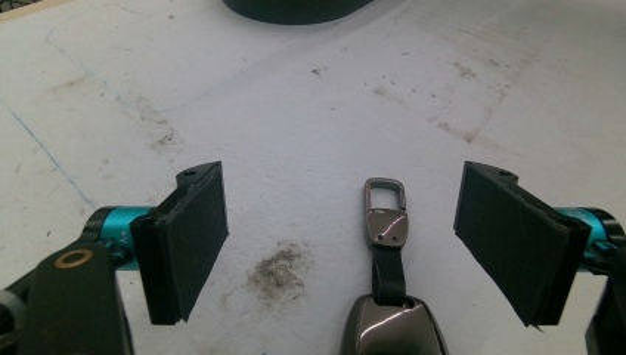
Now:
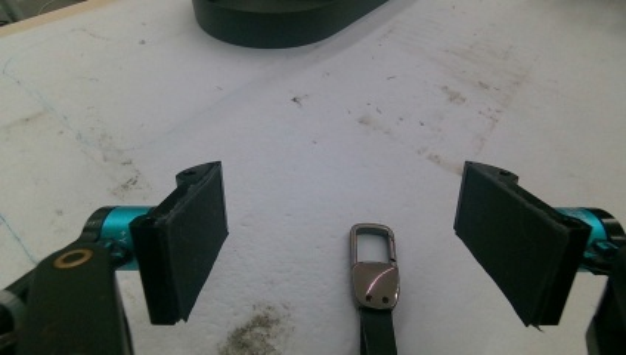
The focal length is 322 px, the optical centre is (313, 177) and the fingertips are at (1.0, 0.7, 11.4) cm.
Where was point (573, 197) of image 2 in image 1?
[573, 164]
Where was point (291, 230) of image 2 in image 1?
[311, 182]
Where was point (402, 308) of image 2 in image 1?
[410, 249]
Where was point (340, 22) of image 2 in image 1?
[358, 1]
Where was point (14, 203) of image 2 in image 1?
[65, 152]
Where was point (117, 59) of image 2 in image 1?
[148, 32]
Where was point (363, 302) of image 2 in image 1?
[376, 240]
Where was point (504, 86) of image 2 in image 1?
[514, 64]
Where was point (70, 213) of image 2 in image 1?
[114, 163]
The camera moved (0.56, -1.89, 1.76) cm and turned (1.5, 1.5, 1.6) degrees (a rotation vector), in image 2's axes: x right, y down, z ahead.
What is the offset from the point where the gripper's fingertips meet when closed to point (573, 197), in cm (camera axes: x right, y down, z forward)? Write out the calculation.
Match in image 1: (573, 164)
Lens distortion: small
Without the rotation = (573, 164) rotated by (-1.5, -1.5, -1.6) degrees = (559, 166)
Disparity in y = 166 - 197 = -31 px
Pixels from centre = 166 - 177 = -11 px
Depth = (focal length · move down - pixels from centre · move ahead) / disparity = (322 · (-1.89) - (-11) · 1.76) / (-31) = (-608.58 - (-19.36)) / (-31) = -589.22 / (-31) = 19.0 cm
Right of the camera ≈ 15.6 cm
Down from the camera ≈ 1.2 cm
Offset = (right, down, depth) - fingertips = (15.6, 1.2, 19.0) - (1.0, 0.7, 11.4) = (14.6, 0.5, 7.6) cm
Between the fingers? no
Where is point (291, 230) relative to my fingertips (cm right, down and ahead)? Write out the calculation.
Match in image 1: (311, 182)
Lens distortion: small
Without the rotation = (311, 182) rotated by (-1.5, -1.5, -1.6) degrees = (303, 191)
Disparity in y = 191 - 230 = -39 px
Pixels from centre = 191 - 177 = 14 px
Depth = (focal length · move down - pixels from centre · move ahead) / disparity = (322 · (-1.89) - 14 · 1.76) / (-39) = (-608.58 - 24.64) / (-39) = -633.22 / (-39) = 16.2 cm
Right of the camera = (x - centre x) · depth / focal length = (291 - 313) · 16.2 / 322 = -1.1 cm
Down from the camera = (y - centre y) · depth / focal length = (230 - 177) · 16.2 / 322 = 2.7 cm
Offset = (right, down, depth) - fingertips = (-1.1, 2.7, 16.2) - (1.0, 0.7, 11.4) = (-2.1, 2.0, 4.8) cm
Between the fingers? no
